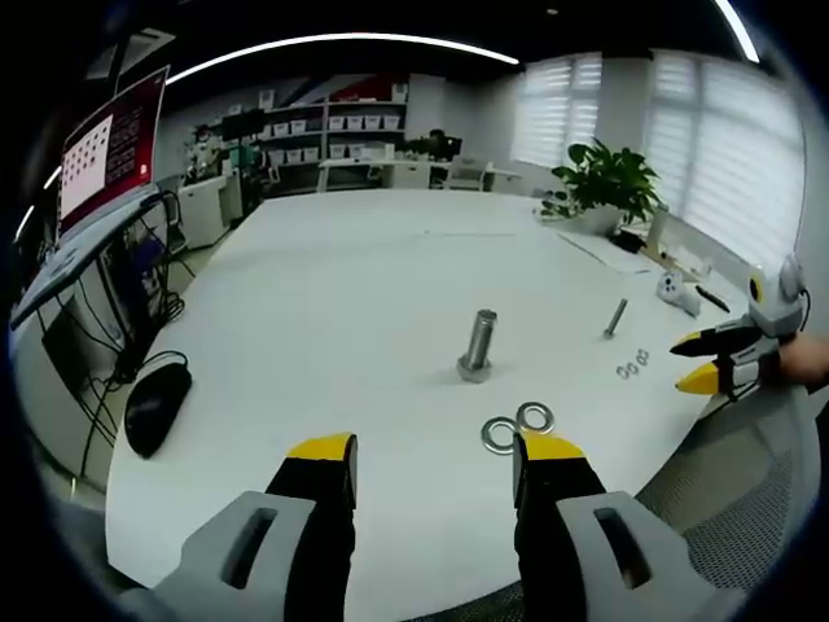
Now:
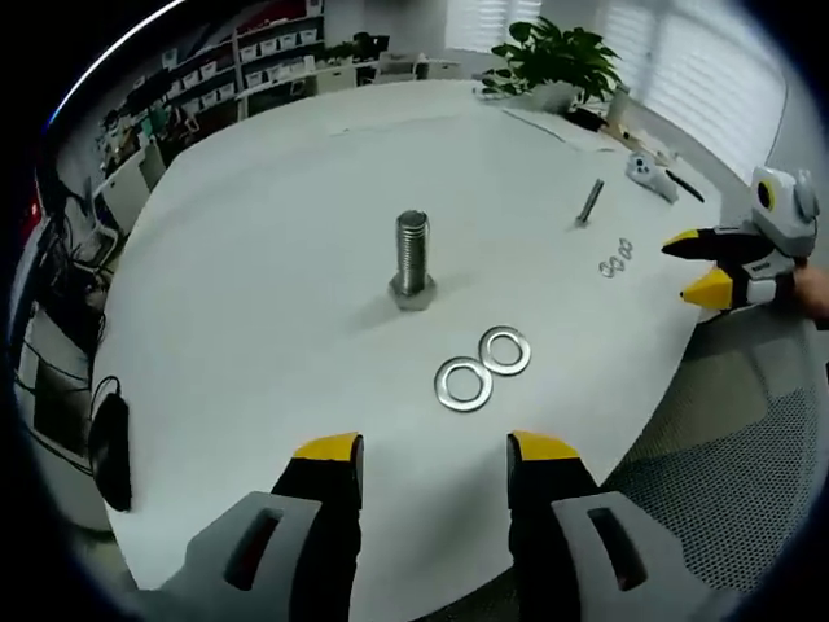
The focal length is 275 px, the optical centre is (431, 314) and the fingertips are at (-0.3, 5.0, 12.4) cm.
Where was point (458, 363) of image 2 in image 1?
[500, 421]
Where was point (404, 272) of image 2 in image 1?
[473, 352]
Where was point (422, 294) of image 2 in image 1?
[481, 372]
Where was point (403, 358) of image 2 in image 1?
[461, 412]
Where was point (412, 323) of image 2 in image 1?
[470, 391]
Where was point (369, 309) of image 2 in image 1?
[439, 375]
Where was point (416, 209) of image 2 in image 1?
[489, 309]
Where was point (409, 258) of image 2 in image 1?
[479, 342]
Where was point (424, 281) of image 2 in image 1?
[483, 362]
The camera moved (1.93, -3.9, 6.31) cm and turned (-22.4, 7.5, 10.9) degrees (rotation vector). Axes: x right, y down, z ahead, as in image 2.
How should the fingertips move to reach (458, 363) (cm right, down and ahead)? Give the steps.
Same point in image 1: (500, 421)
Lens distortion: too large to triangulate
Depth ~ 17.5 cm
Right of the camera = (x - centre x) * depth / focal length = (458 - 431) * 17.5 / 275 = 1.7 cm
Down from the camera = (y - centre y) * depth / focal length = (363 - 314) * 17.5 / 275 = 3.1 cm
Offset = (right, down, depth) - fingertips = (1.7, 3.1, 17.5) - (-0.3, 5.0, 12.4) = (2.0, -1.9, 5.1) cm
Between the fingers? no
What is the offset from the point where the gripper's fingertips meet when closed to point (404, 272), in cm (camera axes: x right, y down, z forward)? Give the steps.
Same point in image 1: (473, 352)
Lens distortion: small
Without the rotation = (473, 352) rotated by (22.4, -7.5, -10.9) degrees = (433, 238)
Parallax in y = 238 - 272 = -34 px
Pixels from centre = 238 - 314 = -76 px
Depth = (focal length * move down - pixels from centre * move ahead) / parallax = (275 * (-3.9) - (-76) * 6.31) / (-34) = (-1072.5 - (-479.56)) / (-34) = -592.94 / (-34) = 17.4 cm
Right of the camera = (x - centre x) * depth / focal length = (404 - 431) * 17.4 / 275 = -1.7 cm
Down from the camera = (y - centre y) * depth / focal length = (272 - 314) * 17.4 / 275 = -2.7 cm
Offset = (right, down, depth) - fingertips = (-1.7, -2.7, 17.4) - (-0.3, 5.0, 12.4) = (-1.4, -7.7, 5.0) cm
Between the fingers? no
